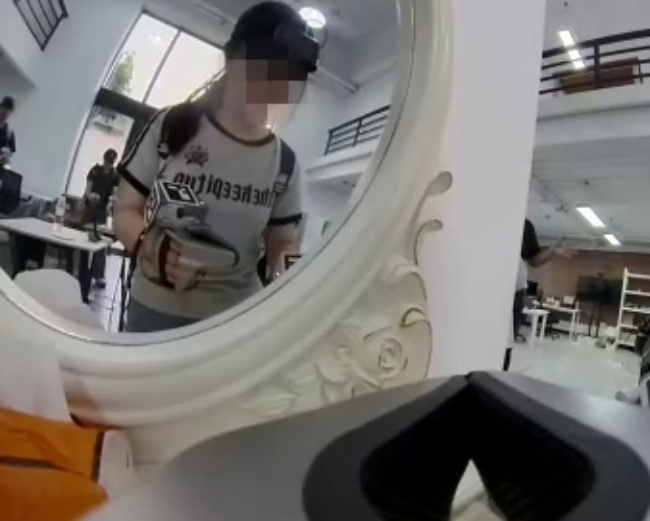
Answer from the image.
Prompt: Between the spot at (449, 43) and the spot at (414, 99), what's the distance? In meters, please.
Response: About 0.09 meters, straight-line.

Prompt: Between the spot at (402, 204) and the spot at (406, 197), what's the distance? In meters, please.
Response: About 0.01 meters, straight-line.

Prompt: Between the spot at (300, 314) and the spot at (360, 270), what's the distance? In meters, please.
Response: About 0.07 meters, straight-line.

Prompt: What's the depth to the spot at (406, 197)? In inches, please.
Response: Approximately 12 inches.

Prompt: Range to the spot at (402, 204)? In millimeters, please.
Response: The spot at (402, 204) sits about 293 millimeters away.

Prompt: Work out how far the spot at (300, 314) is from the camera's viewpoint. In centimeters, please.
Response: It's 26 centimeters away.

